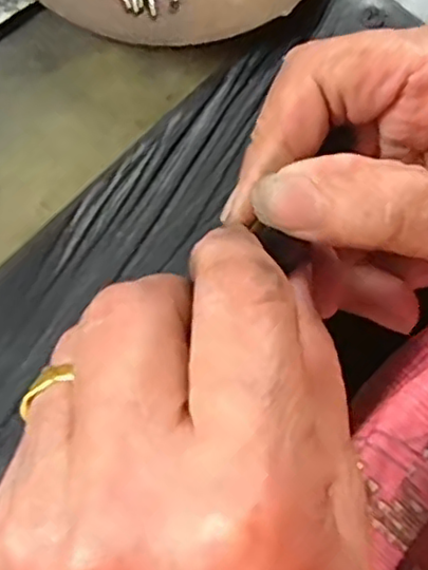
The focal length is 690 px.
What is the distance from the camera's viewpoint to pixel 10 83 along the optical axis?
0.733 feet

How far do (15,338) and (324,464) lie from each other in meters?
0.108

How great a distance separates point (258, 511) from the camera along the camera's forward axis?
106 millimetres

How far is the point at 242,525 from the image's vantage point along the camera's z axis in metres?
0.105

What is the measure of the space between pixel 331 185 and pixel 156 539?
0.083 metres

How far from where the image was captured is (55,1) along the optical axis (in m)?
0.212

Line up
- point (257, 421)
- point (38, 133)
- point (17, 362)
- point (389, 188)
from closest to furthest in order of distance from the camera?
1. point (257, 421)
2. point (389, 188)
3. point (17, 362)
4. point (38, 133)

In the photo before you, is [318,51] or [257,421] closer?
[257,421]

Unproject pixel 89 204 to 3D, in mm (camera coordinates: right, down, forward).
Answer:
(-37, -24, 206)

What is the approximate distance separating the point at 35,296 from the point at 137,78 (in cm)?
8.0

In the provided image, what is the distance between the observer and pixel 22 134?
0.220m

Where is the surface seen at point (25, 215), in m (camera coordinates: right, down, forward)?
(-0.057, -0.022, 0.215)

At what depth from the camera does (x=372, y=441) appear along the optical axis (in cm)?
27.9

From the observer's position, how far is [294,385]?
123mm

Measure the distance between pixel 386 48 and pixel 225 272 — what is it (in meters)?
0.071

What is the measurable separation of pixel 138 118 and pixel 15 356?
0.083 meters

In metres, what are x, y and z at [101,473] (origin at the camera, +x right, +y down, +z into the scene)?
(-0.018, 0.030, 0.117)

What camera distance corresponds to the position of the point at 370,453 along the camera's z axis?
27.7 cm

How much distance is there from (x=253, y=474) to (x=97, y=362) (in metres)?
0.039

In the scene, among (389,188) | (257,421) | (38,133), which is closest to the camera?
(257,421)

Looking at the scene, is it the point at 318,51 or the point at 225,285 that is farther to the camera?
the point at 318,51

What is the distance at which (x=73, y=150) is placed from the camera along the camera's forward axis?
0.723 feet
